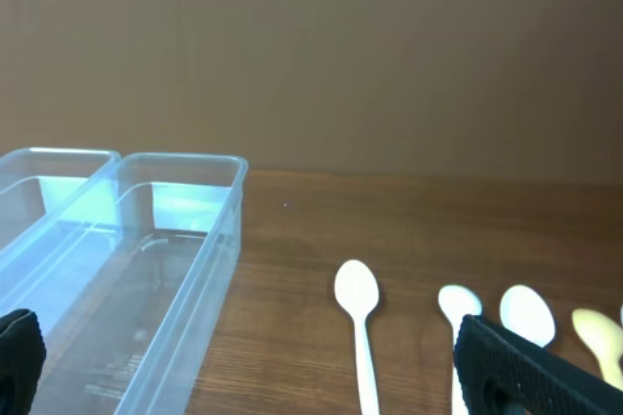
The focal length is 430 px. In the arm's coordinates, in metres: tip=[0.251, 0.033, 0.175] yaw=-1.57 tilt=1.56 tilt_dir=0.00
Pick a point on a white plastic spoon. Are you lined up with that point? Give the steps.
White plastic spoon: pixel (525, 311)
Spot straight below the gripper: below the image
Gap right in the image ~ 0.215 m
Gap up in the image ~ 0.192 m
Image right, in the arm's axes = (cos(yaw), sin(yaw)) = (cos(-1.57), sin(-1.57)) = (0.001, -1.000)
Image up, in the arm's axes = (-sin(yaw), cos(yaw)) = (1.000, 0.001)
Move = gap right * image right + gap up * image up = 0.215 * (0.001, -1.000) + 0.192 * (1.000, 0.001) = (0.192, -0.215) m
New position = tip + move = (0.251, 0.033) + (0.192, -0.215) = (0.443, -0.182) m
Distance to move = sqrt(0.192**2 + (-0.215)**2) = 0.288 m
Lined up (within 0.02 m)? 0.288 >= 0.02, so no
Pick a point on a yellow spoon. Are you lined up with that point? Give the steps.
Yellow spoon: pixel (601, 334)
Spot straight below the gripper: below the image
Gap right in the image ~ 0.262 m
Gap up in the image ~ 0.172 m
Image right, in the arm's axes = (cos(yaw), sin(yaw)) = (cos(-1.57), sin(-1.57)) = (0.001, -1.000)
Image up, in the arm's axes = (-sin(yaw), cos(yaw)) = (1.000, 0.001)
Move = gap right * image right + gap up * image up = 0.262 * (0.001, -1.000) + 0.172 * (1.000, 0.001) = (0.172, -0.262) m
New position = tip + move = (0.251, 0.033) + (0.172, -0.262) = (0.423, -0.229) m
Distance to move = sqrt(0.172**2 + (-0.262)**2) = 0.313 m
Lined up (within 0.02 m)? 0.313 >= 0.02, so no
